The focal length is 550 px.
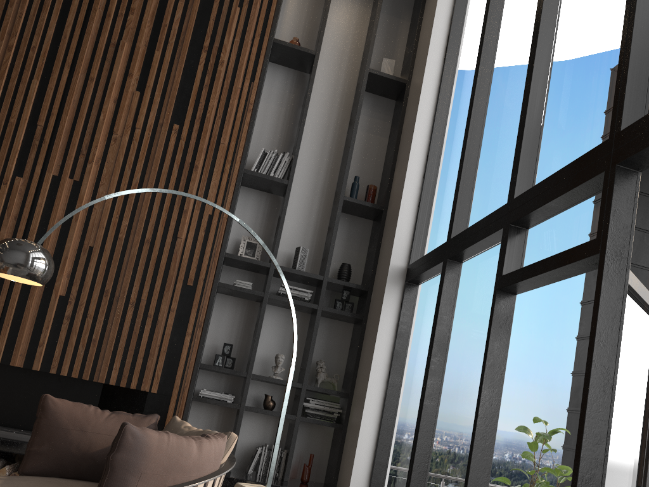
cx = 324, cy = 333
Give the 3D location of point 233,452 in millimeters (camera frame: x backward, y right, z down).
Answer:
(-4850, -795, 1036)

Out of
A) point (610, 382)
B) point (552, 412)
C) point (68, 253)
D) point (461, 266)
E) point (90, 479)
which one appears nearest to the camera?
point (610, 382)

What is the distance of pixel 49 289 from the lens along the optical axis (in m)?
4.54

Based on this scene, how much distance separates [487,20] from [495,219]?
1975 millimetres

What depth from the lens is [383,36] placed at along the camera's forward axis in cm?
595

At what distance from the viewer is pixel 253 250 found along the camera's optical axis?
527 centimetres

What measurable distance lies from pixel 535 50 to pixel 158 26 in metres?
3.35

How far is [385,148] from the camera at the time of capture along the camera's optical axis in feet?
19.1

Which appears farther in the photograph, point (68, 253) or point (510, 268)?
point (68, 253)

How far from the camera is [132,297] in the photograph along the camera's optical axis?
15.3ft

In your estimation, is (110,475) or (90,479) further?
(90,479)

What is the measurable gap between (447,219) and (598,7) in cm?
180

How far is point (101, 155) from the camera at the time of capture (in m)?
4.73

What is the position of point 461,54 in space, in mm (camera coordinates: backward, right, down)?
(-5082, 1251, -2555)

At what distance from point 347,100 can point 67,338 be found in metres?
3.63

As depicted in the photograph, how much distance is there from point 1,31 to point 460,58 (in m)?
3.97

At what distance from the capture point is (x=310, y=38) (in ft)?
18.9

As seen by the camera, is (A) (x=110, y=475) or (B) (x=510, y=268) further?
(B) (x=510, y=268)

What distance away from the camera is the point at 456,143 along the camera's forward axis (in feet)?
15.4

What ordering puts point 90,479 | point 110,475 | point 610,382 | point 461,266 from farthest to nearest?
1. point 461,266
2. point 90,479
3. point 110,475
4. point 610,382

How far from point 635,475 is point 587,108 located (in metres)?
1.88

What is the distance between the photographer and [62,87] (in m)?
4.70

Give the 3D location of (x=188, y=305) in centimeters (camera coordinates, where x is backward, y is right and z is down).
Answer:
(-476, -117, -24)
